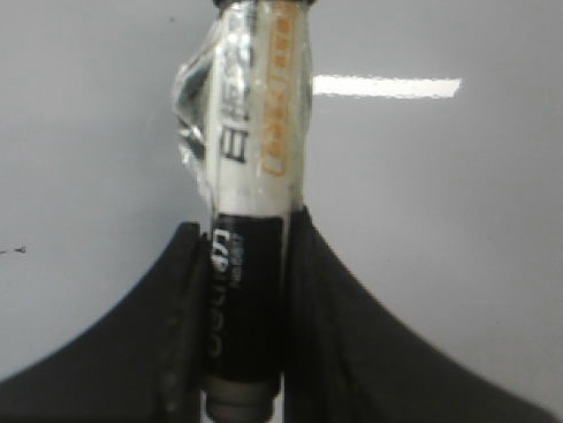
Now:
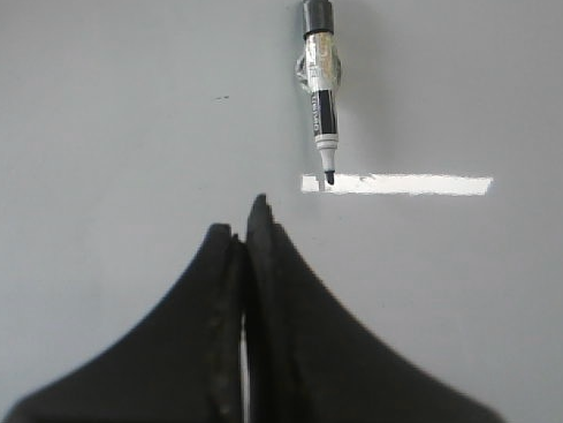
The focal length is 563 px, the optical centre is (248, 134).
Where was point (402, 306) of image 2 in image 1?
out of view
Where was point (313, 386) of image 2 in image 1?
on the gripper
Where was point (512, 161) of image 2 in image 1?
out of view
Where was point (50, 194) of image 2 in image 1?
out of view
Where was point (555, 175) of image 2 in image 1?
out of view
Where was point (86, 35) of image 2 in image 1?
out of view
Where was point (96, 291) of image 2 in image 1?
out of view
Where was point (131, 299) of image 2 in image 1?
out of view
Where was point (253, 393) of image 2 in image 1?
on the gripper
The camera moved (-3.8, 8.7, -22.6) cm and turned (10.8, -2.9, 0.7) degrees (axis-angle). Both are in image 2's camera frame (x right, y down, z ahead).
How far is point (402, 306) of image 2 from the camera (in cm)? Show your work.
Match in image 1: out of view, so can't triangulate
Estimated depth: about 35.3 cm
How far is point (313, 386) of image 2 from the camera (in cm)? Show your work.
Match in image 1: it moves with the camera, so can't triangulate
Estimated depth: about 6.3 cm
